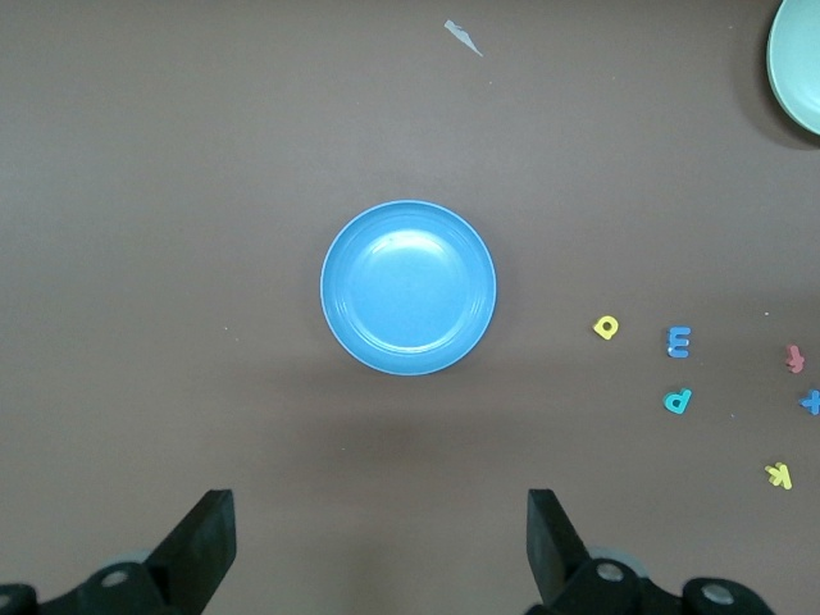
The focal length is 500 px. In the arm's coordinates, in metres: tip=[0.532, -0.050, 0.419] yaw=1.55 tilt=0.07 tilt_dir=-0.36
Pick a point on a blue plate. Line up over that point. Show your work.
Blue plate: at (408, 288)
Going straight down, the gripper lands at: (413, 311)
Error right in the picture ≈ -0.007 m
Error up in the picture ≈ 0.026 m
Picture right, in the arm's axes = (cos(yaw), sin(yaw)) = (cos(1.55), sin(1.55)) = (0.021, 1.000)
Picture up, in the arm's axes = (-sin(yaw), cos(yaw)) = (-1.000, 0.021)
Move = error right × picture right + error up × picture up = -0.007 × (0.021, 1.000) + 0.026 × (-1.000, 0.021) = (-0.026, -0.006) m
Goal = tip + move = (0.532, -0.050) + (-0.026, -0.006) = (0.506, -0.056) m
Distance to move = √((-0.026)² + (-0.006)²) = 0.027 m
Lined up already (within 0.02 m)? 0.027 ≥ 0.02, so no
